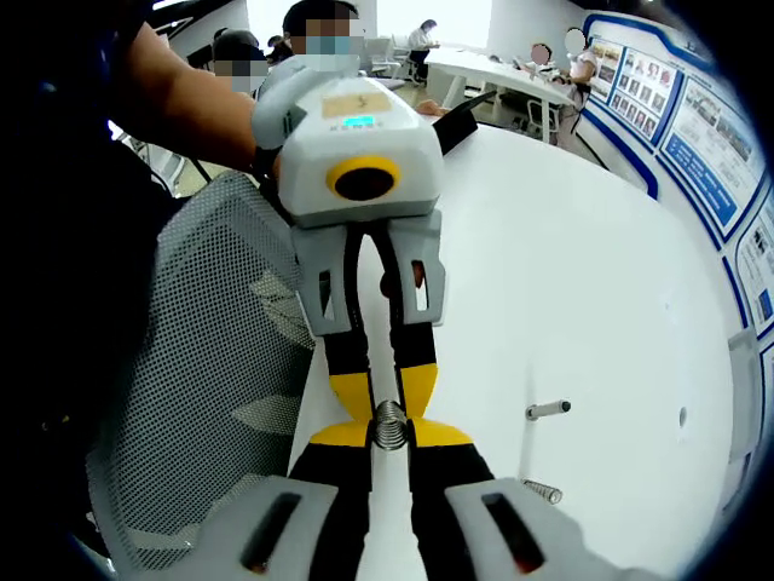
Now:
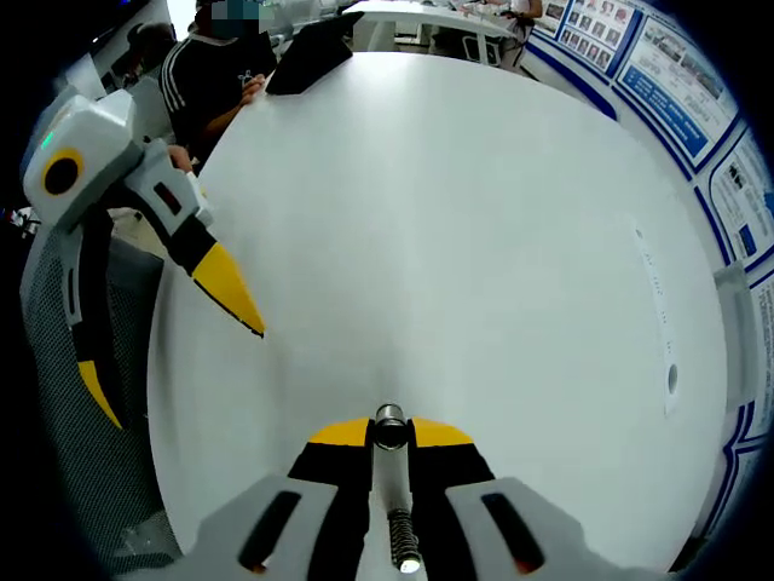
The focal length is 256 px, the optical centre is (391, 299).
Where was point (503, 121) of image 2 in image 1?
[584, 215]
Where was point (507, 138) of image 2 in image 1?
[587, 231]
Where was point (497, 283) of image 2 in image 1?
[584, 337]
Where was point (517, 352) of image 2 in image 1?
[592, 379]
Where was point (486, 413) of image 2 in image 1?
[576, 414]
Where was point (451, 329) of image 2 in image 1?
[562, 361]
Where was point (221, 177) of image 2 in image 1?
hidden
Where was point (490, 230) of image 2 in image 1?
[580, 302]
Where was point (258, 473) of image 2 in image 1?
hidden
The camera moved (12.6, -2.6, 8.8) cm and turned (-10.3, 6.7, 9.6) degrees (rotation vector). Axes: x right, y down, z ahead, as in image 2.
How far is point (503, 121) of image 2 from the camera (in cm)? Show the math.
Same point in image 1: (584, 215)
Lens distortion: too large to triangulate
Depth ≈ 27.0 cm
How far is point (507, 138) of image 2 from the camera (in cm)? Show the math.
Same point in image 1: (587, 231)
Lens distortion: too large to triangulate
Depth ≈ 25.4 cm
